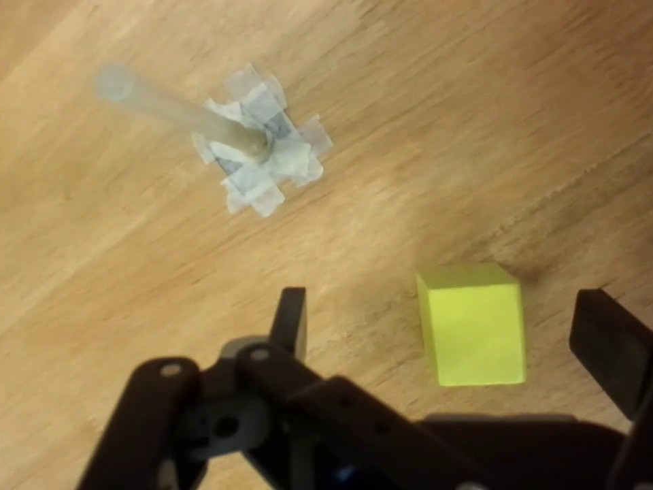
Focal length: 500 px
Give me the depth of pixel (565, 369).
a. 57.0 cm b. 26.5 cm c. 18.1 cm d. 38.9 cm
c

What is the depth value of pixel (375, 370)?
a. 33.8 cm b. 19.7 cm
b

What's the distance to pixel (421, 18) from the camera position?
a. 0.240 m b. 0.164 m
b

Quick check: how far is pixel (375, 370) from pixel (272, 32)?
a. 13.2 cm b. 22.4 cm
a

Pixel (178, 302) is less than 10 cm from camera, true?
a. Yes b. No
b

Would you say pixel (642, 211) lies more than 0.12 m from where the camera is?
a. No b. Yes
b

